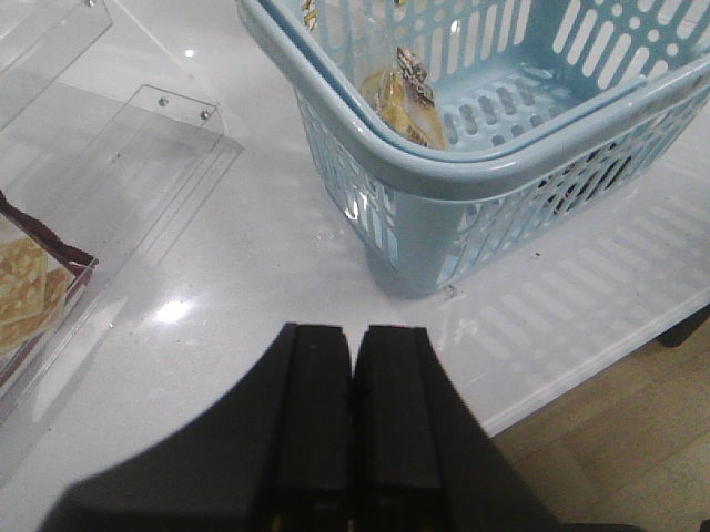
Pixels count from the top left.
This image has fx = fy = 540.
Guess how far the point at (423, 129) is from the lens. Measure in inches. 16.3 in.
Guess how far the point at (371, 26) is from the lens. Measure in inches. 16.3 in.
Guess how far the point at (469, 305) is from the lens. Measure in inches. 15.9 in.
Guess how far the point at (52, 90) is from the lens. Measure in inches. 21.4 in.
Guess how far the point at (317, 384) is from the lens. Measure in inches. 3.6 in.
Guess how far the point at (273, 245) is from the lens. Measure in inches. 17.2 in.
